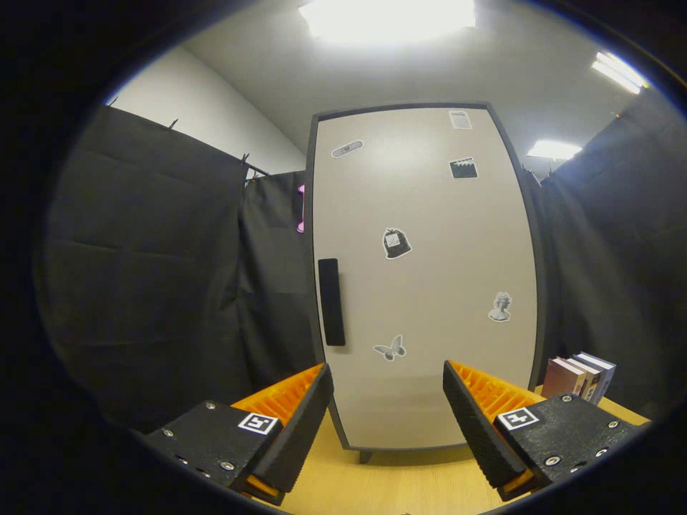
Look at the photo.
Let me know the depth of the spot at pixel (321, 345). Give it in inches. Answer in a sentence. Measured from the camera, the spot at pixel (321, 345) is 14.0 in away.
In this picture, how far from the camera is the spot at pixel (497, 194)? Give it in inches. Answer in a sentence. By my estimate, the spot at pixel (497, 194) is 11.8 in from the camera.
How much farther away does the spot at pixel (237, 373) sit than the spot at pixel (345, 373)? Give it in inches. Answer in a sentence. How much farther the spot at pixel (237, 373) is than the spot at pixel (345, 373) from the camera: 29.4 in.
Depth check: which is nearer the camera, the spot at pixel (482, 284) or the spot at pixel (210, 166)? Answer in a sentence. The spot at pixel (482, 284) and the spot at pixel (210, 166) differ in depth, and the closer of them is the spot at pixel (482, 284).
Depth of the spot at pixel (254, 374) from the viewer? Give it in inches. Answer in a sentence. The range from the camera to the spot at pixel (254, 374) is 44.9 in.
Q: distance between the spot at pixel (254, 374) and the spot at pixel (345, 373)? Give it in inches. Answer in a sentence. The distance of the spot at pixel (254, 374) from the spot at pixel (345, 373) is about 43.9 in.
